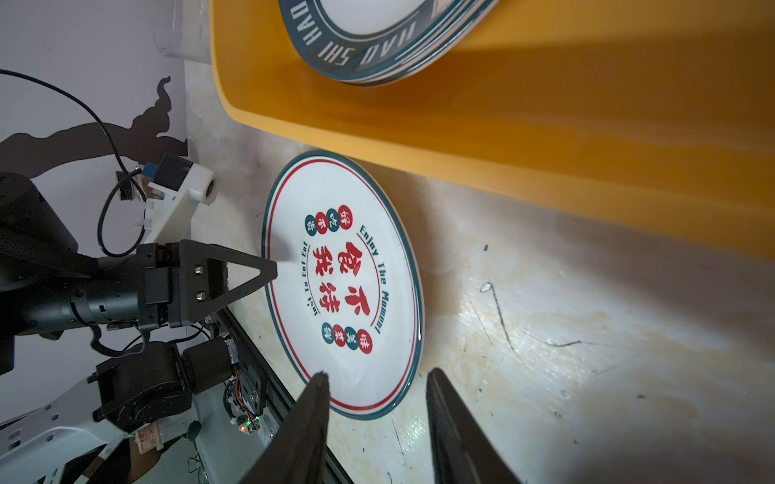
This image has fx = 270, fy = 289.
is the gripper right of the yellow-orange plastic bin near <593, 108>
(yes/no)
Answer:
no
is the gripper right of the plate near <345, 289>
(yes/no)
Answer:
yes
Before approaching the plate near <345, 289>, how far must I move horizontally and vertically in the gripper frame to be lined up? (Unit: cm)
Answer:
The gripper should go 2.4 centimetres left and 5.6 centimetres down.
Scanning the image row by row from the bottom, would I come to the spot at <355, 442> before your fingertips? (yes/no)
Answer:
Yes.
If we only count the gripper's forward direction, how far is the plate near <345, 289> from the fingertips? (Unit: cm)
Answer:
Close to 11.9 centimetres.
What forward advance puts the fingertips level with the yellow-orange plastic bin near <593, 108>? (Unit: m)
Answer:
Estimated 0.056 metres.
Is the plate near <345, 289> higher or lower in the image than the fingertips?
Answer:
In the image, the plate near <345, 289> appears higher than the fingertips.
